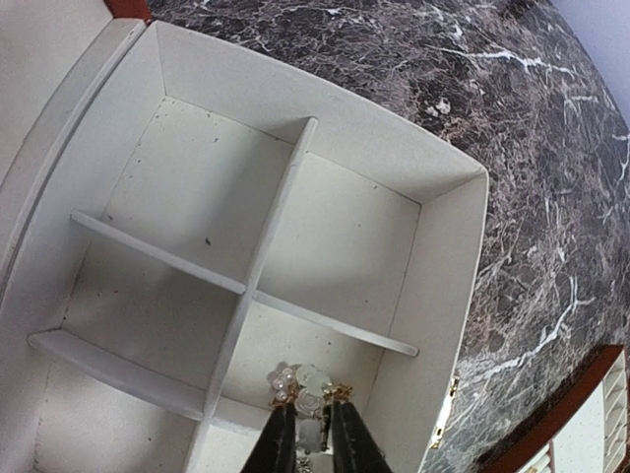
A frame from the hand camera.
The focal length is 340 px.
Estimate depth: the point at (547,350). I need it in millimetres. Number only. 214
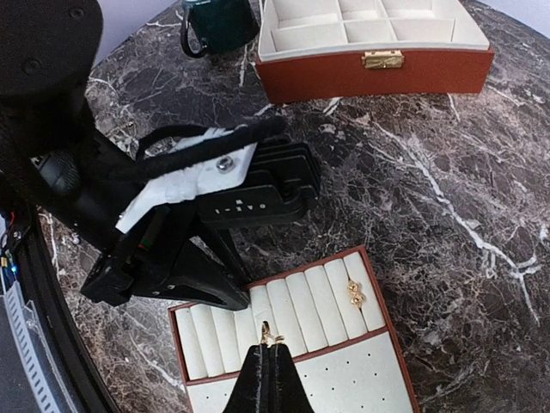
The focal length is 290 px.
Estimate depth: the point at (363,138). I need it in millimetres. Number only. 255
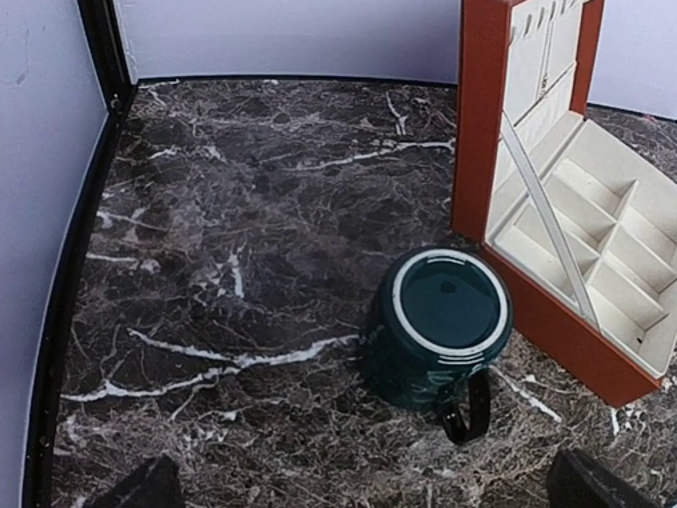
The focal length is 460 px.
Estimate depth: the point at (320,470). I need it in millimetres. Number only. 276
